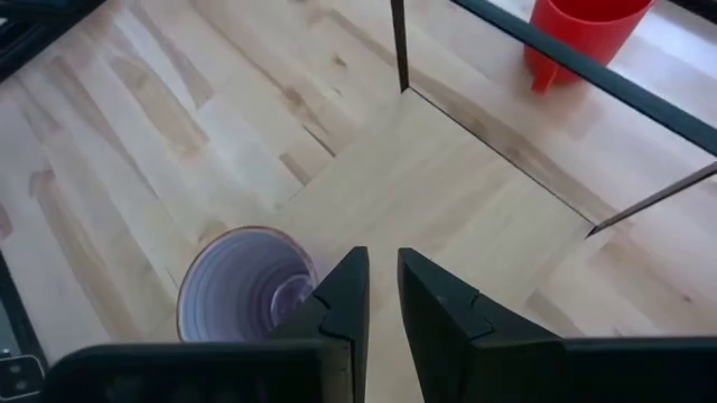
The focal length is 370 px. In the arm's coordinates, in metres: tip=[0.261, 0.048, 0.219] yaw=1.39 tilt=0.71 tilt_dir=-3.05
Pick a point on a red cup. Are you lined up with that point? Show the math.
Red cup: at (590, 24)
Spot straight below the gripper: (427, 302)
Gap right in the picture ≈ 0.141 m
Gap up in the picture ≈ 0.203 m
Picture right, in the arm's axes = (cos(yaw), sin(yaw)) = (cos(1.39), sin(1.39)) = (0.180, 0.984)
Picture up, in the arm's axes = (-sin(yaw), cos(yaw)) = (-0.984, 0.180)
Move = gap right · picture right + gap up · picture up = 0.141 · (0.180, 0.984) + 0.203 · (-0.984, 0.180) = (-0.174, 0.175) m
Target = tip + move = (0.261, 0.048) + (-0.174, 0.175) = (0.087, 0.223) m
Length of the move = √((-0.174)² + 0.175²) = 0.247 m
Lined up (within 0.02 m)? 0.247 ≥ 0.02, so no
